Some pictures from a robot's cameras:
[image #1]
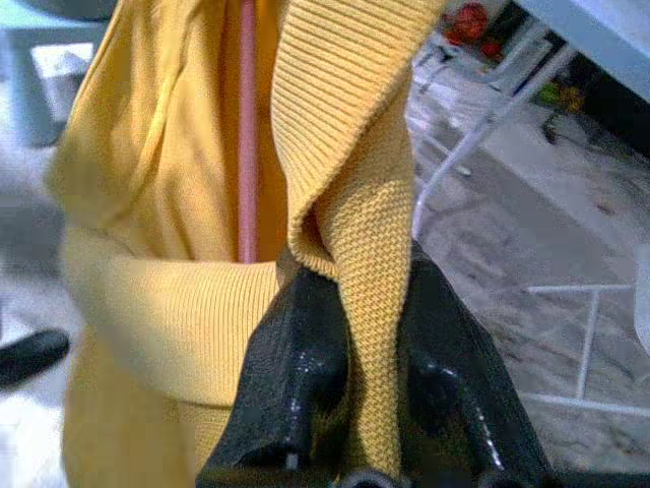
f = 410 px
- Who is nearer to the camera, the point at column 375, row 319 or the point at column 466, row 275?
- The point at column 375, row 319.
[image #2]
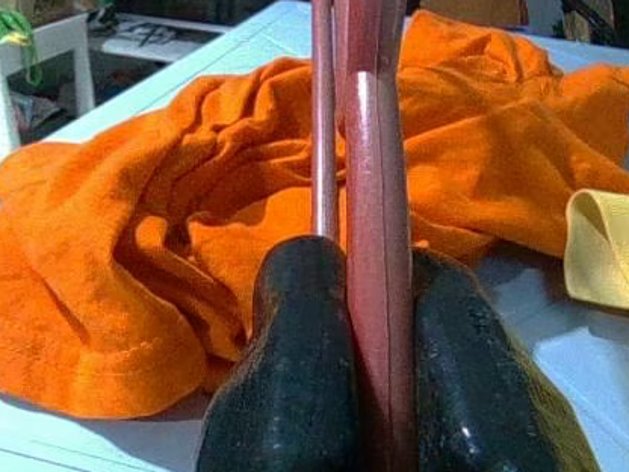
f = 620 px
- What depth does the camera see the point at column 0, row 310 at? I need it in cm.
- 18.7cm.
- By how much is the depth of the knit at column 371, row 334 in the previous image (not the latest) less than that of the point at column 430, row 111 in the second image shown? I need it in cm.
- 20.1cm.
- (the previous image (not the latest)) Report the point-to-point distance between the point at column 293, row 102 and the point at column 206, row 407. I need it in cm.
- 6.9cm.
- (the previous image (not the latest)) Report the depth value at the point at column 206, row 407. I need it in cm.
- 9.4cm.
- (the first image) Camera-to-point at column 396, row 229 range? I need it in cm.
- 6.4cm.
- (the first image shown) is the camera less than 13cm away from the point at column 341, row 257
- Yep.
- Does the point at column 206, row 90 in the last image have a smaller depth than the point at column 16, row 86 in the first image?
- Yep.
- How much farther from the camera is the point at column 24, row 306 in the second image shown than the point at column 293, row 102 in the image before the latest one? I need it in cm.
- 11.8cm.
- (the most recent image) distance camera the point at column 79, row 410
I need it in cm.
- 17.1cm.
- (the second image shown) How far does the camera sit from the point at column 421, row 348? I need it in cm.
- 6.8cm.
